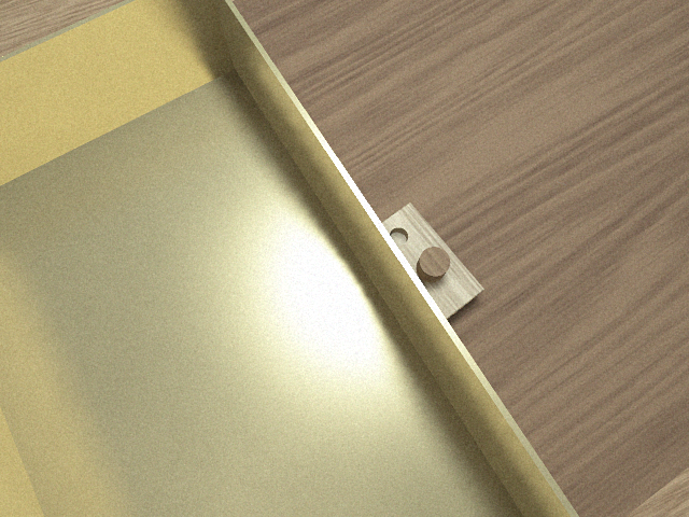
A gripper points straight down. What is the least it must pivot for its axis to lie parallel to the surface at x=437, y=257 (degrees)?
~90 degrees
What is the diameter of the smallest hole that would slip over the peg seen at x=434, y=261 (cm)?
~2 centimeters
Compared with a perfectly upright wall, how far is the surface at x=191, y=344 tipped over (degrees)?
~90 degrees
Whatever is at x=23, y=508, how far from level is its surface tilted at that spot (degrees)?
~90 degrees
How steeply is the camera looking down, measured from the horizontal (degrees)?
~73 degrees
